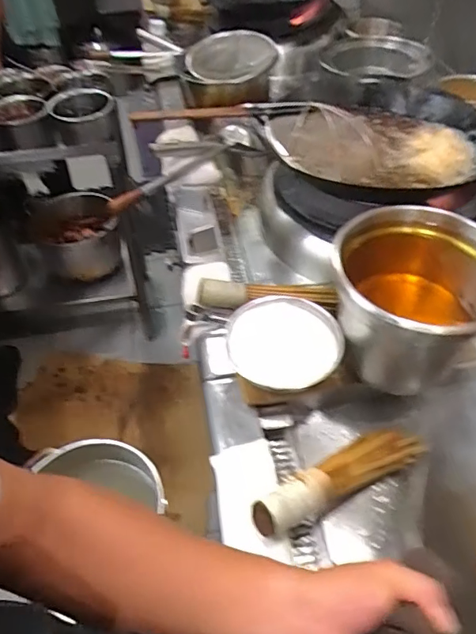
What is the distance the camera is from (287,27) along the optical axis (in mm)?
1463

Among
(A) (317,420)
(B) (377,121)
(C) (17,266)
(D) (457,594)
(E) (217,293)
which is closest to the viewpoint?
(D) (457,594)

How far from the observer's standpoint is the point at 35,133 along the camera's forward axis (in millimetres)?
1184

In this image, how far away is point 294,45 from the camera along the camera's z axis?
4.852 feet

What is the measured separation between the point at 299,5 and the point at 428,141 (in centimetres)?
73.4

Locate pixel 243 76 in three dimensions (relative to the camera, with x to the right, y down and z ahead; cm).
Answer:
(1.5, -60.8, 122.5)

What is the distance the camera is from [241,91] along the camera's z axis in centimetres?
130.3

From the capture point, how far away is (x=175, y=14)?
1701 mm

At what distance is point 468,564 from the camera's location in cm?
51.2

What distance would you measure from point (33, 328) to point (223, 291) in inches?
44.99

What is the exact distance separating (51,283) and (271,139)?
40.65 inches

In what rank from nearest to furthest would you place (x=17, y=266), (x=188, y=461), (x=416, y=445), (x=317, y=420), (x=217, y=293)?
1. (x=416, y=445)
2. (x=317, y=420)
3. (x=217, y=293)
4. (x=188, y=461)
5. (x=17, y=266)

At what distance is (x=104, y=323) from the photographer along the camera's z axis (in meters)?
1.902

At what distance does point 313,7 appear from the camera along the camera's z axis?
145.6 centimetres

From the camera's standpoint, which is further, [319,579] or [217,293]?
[217,293]

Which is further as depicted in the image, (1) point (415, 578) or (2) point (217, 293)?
(2) point (217, 293)

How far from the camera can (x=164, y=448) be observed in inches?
59.60

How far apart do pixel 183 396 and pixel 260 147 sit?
89.6 centimetres

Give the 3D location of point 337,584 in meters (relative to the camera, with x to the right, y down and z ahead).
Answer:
(0.075, 0.201, 0.365)

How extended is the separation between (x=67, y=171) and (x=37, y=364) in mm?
676

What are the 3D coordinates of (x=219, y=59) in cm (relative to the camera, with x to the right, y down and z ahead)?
(-4.9, -68.4, 129.0)

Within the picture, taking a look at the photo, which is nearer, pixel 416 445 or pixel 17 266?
pixel 416 445

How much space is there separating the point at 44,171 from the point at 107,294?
472mm
